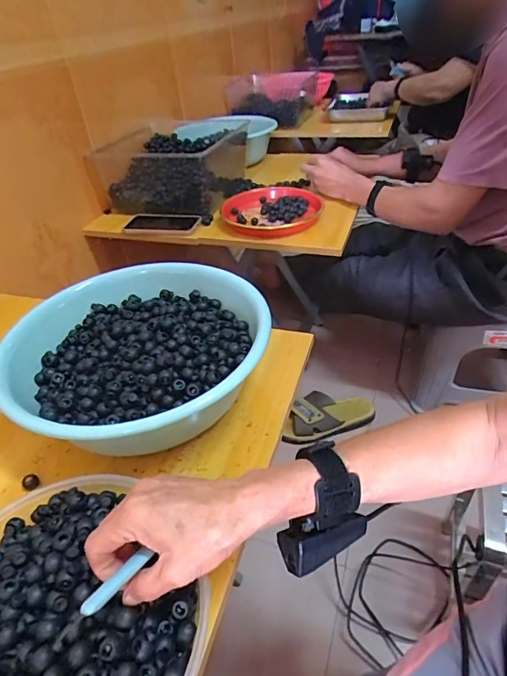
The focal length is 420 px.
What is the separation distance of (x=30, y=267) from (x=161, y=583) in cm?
73.2

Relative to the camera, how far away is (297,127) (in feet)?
4.399

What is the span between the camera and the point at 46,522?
36.5 centimetres

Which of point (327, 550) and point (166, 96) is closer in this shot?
point (327, 550)

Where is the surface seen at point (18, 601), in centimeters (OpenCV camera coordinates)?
(-16.6, 18.6, 29.6)

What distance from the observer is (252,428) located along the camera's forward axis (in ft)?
1.560

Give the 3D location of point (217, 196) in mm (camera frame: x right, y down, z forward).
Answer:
(-83, -332, 986)

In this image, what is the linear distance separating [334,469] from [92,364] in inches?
11.88

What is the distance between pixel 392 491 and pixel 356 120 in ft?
4.397

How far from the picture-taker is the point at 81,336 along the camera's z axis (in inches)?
20.87

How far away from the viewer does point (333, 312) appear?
1.292 metres

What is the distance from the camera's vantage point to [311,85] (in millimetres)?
1338

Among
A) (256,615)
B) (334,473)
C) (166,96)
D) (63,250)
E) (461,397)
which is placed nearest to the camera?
(334,473)

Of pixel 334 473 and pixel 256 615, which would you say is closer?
pixel 334 473

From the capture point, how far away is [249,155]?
3.670 feet

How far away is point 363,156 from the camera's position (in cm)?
103.4

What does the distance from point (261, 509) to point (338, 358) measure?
1.039m

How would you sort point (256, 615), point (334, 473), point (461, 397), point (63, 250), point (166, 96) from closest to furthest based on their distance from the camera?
point (334, 473)
point (256, 615)
point (63, 250)
point (461, 397)
point (166, 96)

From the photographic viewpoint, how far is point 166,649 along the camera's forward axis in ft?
0.961

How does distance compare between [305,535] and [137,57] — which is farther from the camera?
[137,57]

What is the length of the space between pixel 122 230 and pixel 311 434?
64.4 cm

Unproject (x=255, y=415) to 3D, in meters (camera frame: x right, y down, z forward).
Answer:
(0.002, 0.090, 0.488)

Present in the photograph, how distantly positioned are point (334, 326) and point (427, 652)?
3.308 feet
